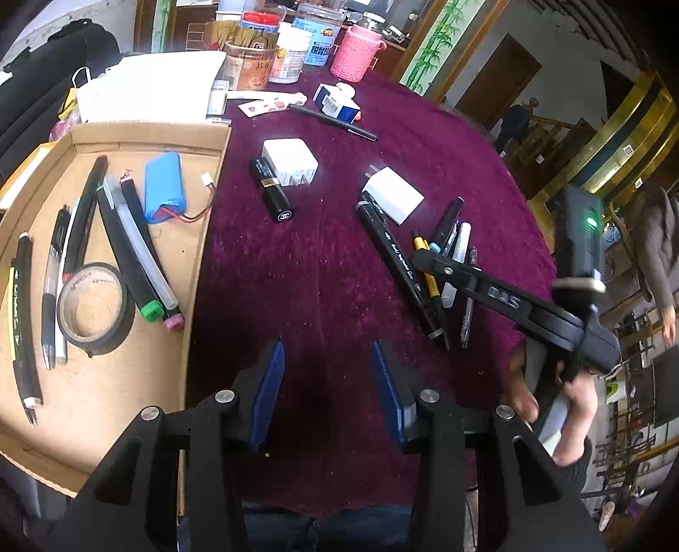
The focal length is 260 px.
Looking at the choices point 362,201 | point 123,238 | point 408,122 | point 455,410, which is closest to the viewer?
point 455,410

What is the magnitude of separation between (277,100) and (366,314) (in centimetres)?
31.0

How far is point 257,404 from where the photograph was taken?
7.6cm

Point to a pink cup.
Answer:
(354, 51)

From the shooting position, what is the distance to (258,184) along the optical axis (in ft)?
0.723

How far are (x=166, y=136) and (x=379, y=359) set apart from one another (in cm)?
26.8

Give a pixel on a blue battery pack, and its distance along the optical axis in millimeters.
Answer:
[164,187], 164 millimeters

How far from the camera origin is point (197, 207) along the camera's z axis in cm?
19.1

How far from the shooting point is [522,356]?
0.451 ft

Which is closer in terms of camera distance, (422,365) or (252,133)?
(422,365)

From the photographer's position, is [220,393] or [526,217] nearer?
[220,393]

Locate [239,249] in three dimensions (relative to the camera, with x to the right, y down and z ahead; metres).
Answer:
(-0.067, -0.023, 0.193)

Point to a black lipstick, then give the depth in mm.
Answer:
(272, 189), 212 mm

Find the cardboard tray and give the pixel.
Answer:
(200,238)

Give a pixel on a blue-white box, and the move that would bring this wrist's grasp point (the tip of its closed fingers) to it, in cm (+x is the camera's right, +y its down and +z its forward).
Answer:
(338, 104), offset (1.5, -28.2, 18.2)

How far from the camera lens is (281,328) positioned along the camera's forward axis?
0.176 m

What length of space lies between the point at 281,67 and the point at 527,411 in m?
0.535

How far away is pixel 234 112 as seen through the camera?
281mm

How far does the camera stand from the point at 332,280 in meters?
0.208

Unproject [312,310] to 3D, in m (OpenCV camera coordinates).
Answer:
(-0.011, 0.022, 0.190)

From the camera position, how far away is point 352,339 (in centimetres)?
19.0

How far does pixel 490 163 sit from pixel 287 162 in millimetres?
589
